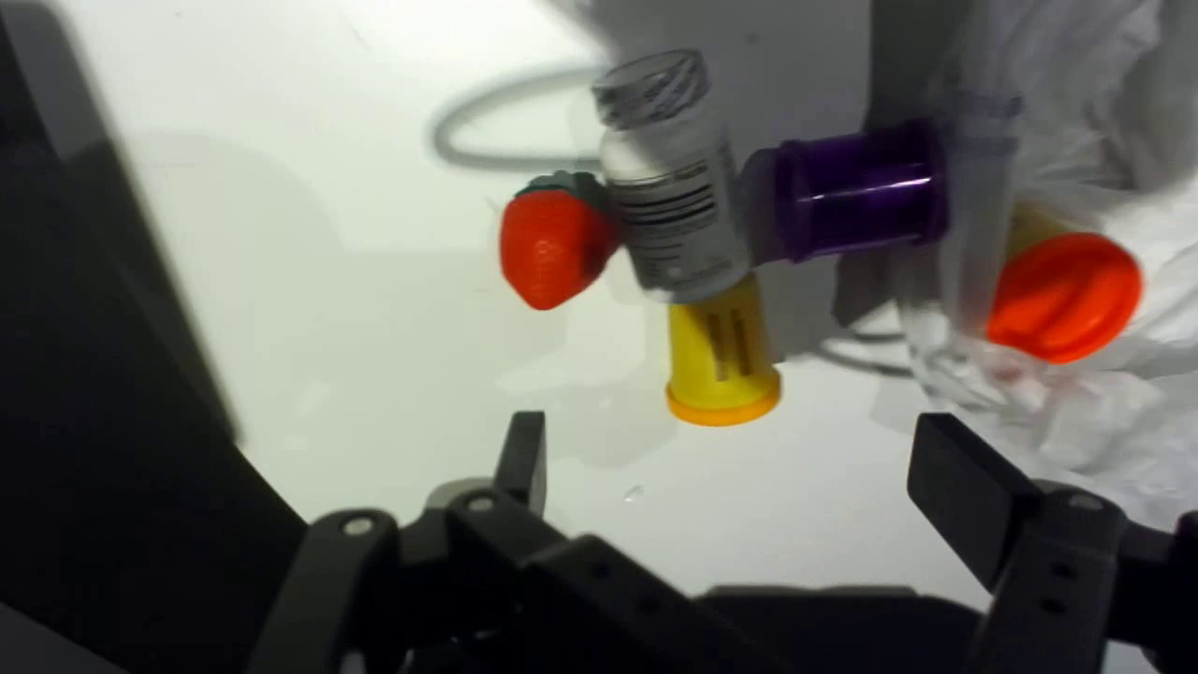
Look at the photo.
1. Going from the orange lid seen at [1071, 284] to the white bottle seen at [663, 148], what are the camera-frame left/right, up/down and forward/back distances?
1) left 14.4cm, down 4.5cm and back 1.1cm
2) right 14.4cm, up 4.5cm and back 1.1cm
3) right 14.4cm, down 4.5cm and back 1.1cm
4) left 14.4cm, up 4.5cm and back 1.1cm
4
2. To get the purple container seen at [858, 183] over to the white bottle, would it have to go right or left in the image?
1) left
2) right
1
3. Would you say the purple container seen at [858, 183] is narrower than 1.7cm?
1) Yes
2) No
2
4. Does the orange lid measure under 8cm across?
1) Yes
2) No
1
